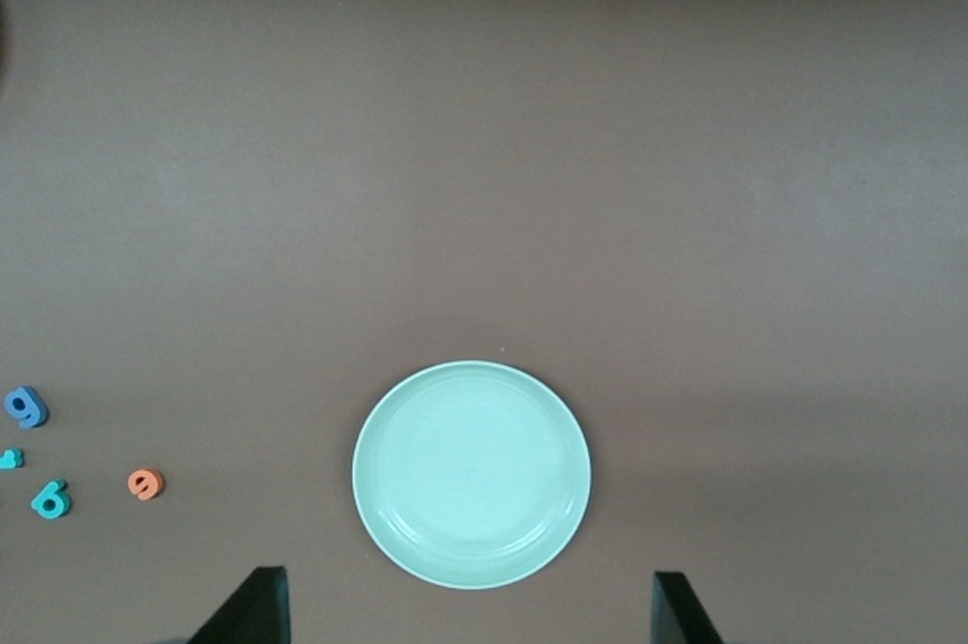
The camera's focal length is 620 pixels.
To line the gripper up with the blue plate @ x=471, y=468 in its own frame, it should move 2.5cm to the left and 7.7cm down.
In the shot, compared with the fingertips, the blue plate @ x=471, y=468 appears higher.
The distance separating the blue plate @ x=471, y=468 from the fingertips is 37.6cm.
